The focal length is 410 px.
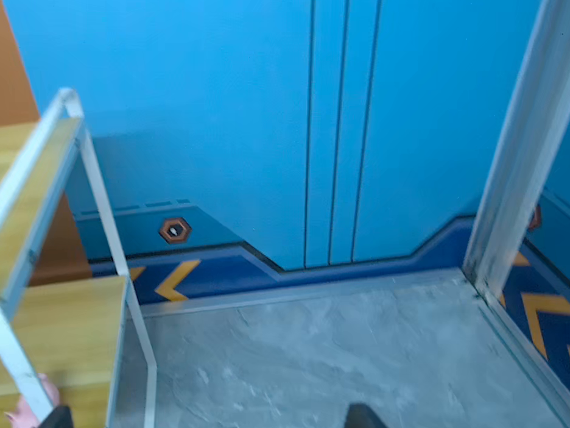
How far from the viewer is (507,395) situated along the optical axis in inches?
20.86

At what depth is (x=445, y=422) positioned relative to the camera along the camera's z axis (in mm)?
501

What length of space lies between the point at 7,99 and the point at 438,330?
0.602 m

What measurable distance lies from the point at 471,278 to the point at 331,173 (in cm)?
28.8

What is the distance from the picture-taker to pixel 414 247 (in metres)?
0.679

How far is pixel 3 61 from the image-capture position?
0.392 meters

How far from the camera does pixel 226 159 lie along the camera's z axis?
522 millimetres

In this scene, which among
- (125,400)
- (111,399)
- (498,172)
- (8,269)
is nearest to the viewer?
(8,269)

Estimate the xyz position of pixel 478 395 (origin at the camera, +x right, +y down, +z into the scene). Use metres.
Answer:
(0.211, 0.191, 0.527)

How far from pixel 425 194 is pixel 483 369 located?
0.214 meters

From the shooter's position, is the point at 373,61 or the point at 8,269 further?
the point at 373,61

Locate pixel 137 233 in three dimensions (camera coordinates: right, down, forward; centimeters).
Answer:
(-21.1, 2.6, 55.6)

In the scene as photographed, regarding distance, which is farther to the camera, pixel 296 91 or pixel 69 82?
pixel 296 91

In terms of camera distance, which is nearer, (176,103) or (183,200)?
(176,103)

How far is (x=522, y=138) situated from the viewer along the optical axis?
0.570 metres

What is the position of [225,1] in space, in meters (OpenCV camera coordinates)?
(-0.065, -0.210, 0.418)

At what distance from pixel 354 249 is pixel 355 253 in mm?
10

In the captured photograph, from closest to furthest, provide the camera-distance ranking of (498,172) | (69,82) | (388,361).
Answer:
(69,82) → (388,361) → (498,172)

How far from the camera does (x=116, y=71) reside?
1.407ft

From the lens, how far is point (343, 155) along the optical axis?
55.7cm

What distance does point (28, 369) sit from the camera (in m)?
0.189

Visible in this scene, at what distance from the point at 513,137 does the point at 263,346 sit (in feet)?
1.335

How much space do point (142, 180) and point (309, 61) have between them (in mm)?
249
